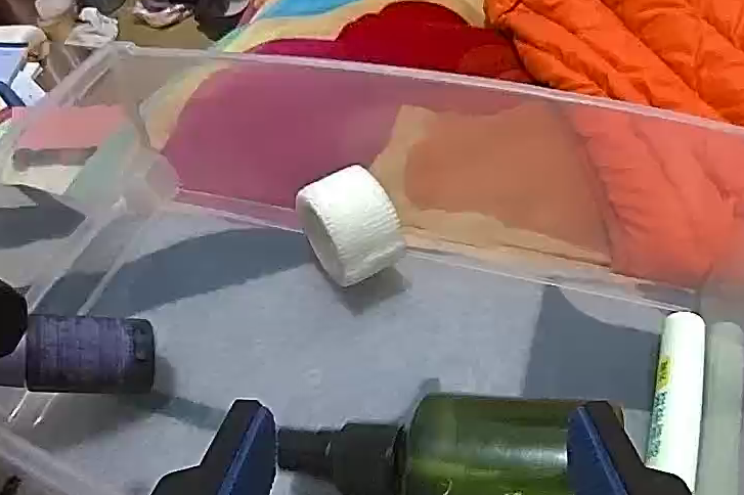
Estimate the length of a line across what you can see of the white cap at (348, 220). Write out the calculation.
True size: about 3.9 cm
Edge pixels: (328, 175), (374, 277)
Apparent size = sqrt((374 - 328)^2 + (277 - 175)^2) = 112 px
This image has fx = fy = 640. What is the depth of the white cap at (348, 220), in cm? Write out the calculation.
Depth = focal length * true size / apparent size = 640 * 3.9 / 112 = 22.3 cm
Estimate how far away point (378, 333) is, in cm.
22.1
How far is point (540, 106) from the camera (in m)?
0.192
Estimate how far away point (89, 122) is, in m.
0.229
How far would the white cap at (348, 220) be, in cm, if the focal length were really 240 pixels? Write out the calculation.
Depth = focal length * true size / apparent size = 240 * 3.9 / 112 = 8.4 cm
